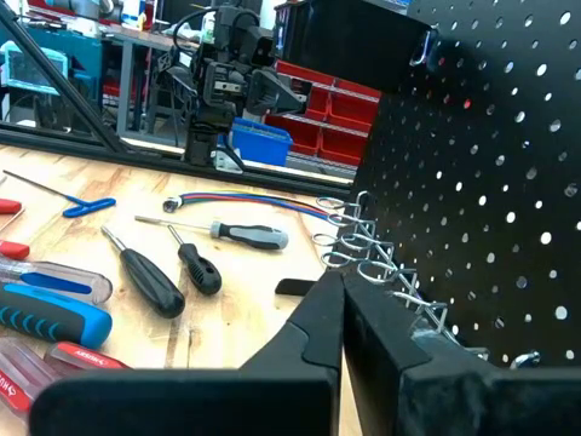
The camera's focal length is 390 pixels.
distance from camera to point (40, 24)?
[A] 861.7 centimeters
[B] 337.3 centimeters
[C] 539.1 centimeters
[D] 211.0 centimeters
[D] 211.0 centimeters

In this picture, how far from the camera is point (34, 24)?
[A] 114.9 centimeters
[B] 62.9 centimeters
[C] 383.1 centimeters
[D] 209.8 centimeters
[D] 209.8 centimeters

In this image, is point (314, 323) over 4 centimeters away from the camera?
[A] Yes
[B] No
[A] Yes

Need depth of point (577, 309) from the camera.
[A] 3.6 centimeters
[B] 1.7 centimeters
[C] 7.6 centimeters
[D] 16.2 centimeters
[D] 16.2 centimeters

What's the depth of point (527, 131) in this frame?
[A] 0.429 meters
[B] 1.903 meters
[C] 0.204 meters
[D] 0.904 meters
[C] 0.204 meters

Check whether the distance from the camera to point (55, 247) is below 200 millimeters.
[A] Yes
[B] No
[B] No

